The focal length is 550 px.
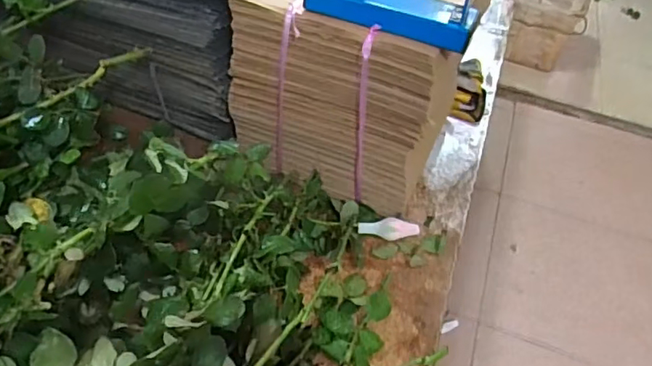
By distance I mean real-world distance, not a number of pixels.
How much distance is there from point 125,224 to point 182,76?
0.30 meters

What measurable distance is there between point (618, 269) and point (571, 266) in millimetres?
179

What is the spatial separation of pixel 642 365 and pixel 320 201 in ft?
5.28

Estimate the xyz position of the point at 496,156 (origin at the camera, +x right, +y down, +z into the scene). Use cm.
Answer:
(76.4, -12.1, 248.4)

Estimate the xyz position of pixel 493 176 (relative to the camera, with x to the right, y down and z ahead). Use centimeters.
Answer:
(71.3, -3.2, 237.1)

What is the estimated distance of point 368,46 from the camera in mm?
654

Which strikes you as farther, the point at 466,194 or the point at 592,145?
the point at 592,145

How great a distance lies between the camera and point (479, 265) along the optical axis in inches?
78.08

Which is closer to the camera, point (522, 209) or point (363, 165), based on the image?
point (363, 165)

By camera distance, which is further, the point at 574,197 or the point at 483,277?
the point at 574,197

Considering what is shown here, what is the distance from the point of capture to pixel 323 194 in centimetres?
81.8

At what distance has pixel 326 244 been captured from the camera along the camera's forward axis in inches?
30.72

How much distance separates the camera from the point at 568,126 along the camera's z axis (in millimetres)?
2442

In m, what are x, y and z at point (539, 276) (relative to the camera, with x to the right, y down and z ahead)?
(0.767, 0.334, 2.019)

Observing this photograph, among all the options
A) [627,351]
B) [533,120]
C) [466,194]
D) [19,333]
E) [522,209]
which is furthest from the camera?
[533,120]

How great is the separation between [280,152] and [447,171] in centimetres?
30.2

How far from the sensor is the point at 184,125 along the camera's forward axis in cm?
90.3

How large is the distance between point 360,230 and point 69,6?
521 millimetres

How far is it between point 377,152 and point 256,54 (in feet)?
0.70

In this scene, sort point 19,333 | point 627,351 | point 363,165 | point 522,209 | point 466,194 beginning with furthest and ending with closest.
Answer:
point 522,209 → point 627,351 → point 466,194 → point 363,165 → point 19,333

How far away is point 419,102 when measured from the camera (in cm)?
67.4

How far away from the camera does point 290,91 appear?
754 millimetres

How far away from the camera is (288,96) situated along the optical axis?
2.504 feet
